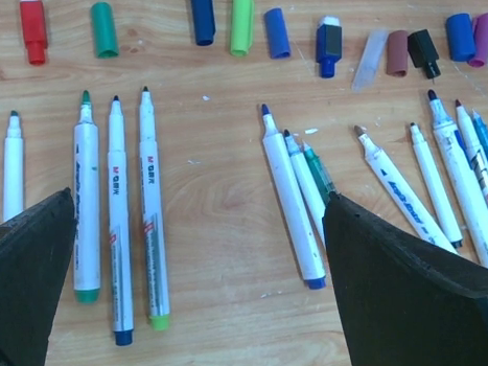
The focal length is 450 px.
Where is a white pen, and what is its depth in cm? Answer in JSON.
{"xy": [311, 267], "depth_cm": 25.8}
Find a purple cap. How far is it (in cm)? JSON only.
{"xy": [484, 23], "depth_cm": 32.6}
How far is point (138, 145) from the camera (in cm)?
25.7
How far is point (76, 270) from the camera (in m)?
0.230
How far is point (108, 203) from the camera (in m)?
0.246
